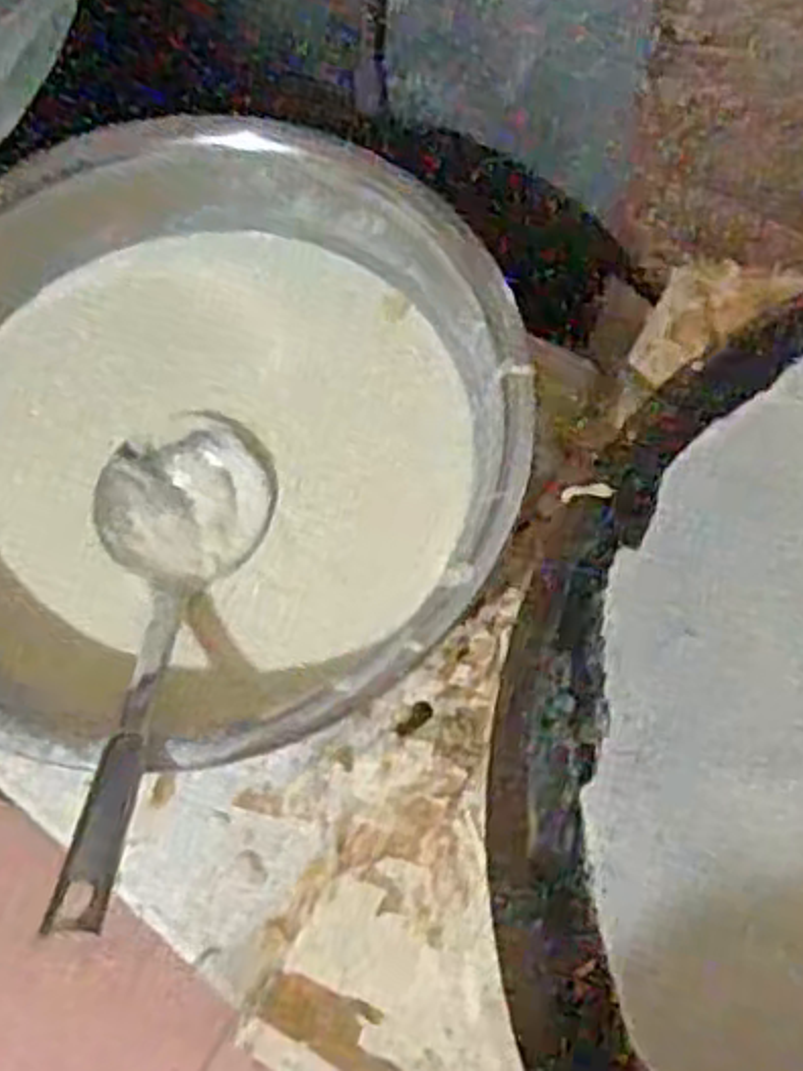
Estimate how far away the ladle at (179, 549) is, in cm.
66.2
